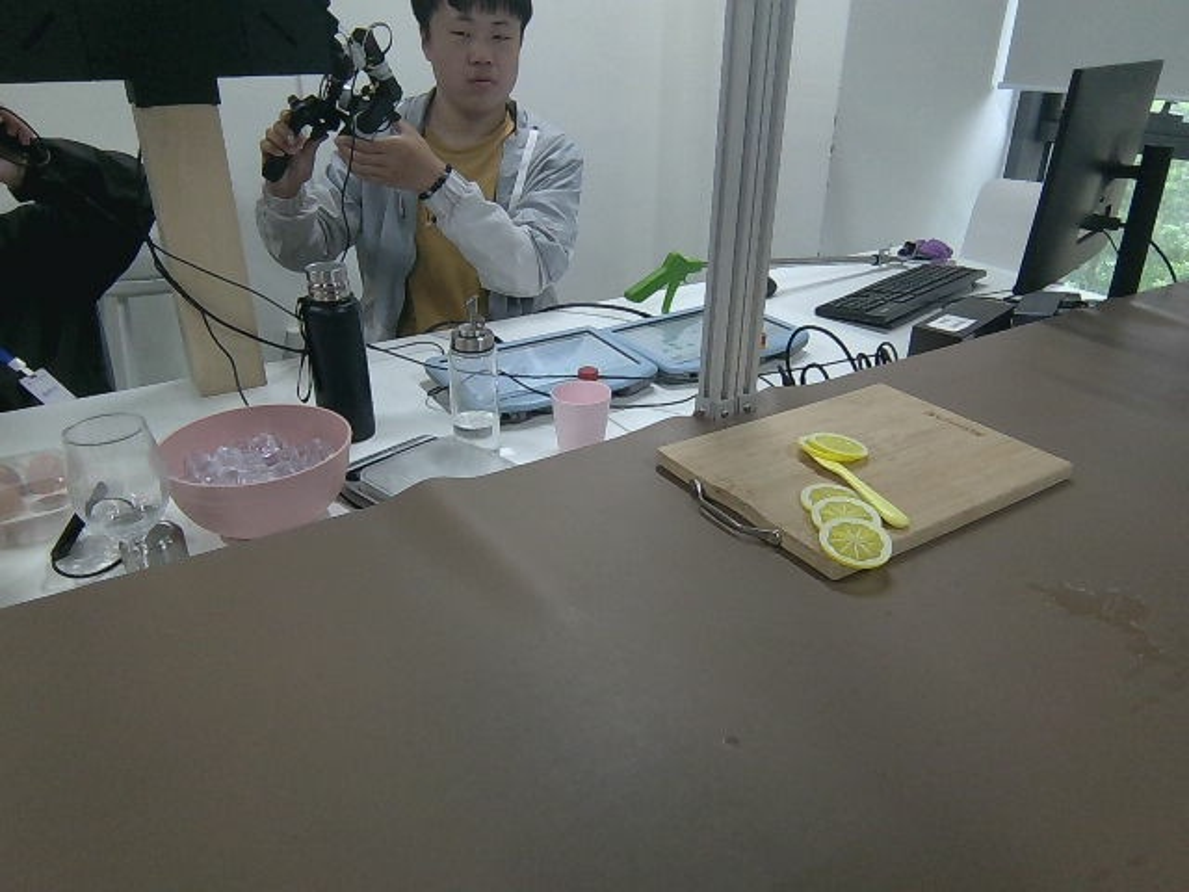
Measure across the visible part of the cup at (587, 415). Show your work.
True size ~ 6.4 cm
Edges: (554, 415), (606, 415)
Size in the image = 606 - 554 = 52 px
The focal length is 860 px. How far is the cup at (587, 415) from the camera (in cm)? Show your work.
Distance = focal length * true size / size in the image = 860 * 6.4 / 52 = 105.8 cm
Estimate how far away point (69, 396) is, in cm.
136.6
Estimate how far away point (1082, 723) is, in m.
0.55
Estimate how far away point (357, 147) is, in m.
1.33
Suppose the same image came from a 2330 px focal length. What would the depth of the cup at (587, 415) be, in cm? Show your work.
Distance = focal length * true size / size in the image = 2330 * 6.4 / 52 = 286.8 cm
